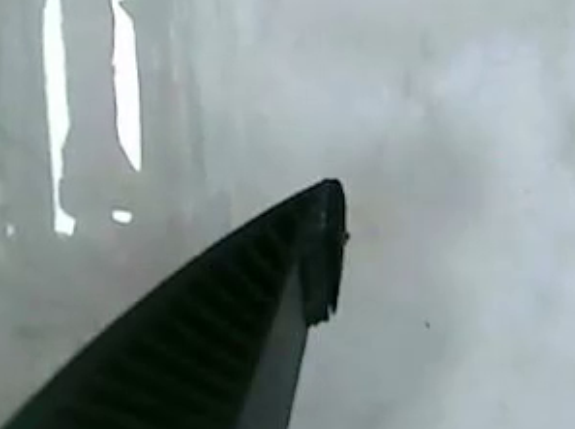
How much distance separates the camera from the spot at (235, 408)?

Roughly 9.5 cm.

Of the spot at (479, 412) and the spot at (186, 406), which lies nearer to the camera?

Pretty sure it's the spot at (186, 406).

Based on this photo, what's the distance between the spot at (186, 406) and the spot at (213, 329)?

Estimated: 1.3 cm.

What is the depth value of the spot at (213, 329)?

Maybe 10.7 cm.

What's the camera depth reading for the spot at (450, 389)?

That's 15.4 cm.

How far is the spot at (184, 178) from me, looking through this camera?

Somewhere near 15.5 cm.

